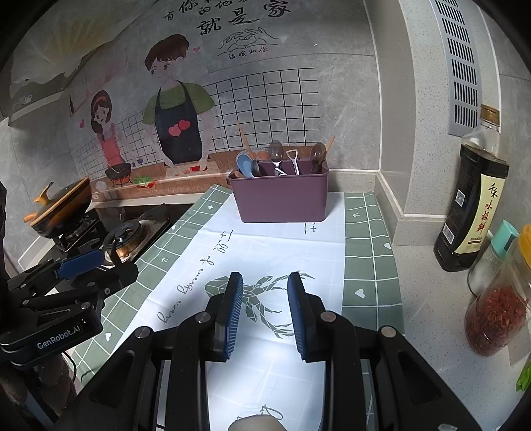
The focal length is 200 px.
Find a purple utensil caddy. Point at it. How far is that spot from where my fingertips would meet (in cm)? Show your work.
Where the fingertips would meet: pixel (266, 281), depth ≈ 12.9 cm
Purple utensil caddy: pixel (290, 198), depth ≈ 38.3 cm
Forward = object depth - fingertip depth = 38.3 - 12.9 = 25.4 cm
Right of the fingertips ≈ 4.7 cm
Down from the fingertips ≈ -8.7 cm
Total distance = sqrt(forward^2 + right^2 + down^2) = sqrt(25.4^2 + 4.7^2 + (-8.7)^2) = 27.3 cm
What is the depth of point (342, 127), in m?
0.410
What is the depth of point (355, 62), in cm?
30.6
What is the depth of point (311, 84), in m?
0.369
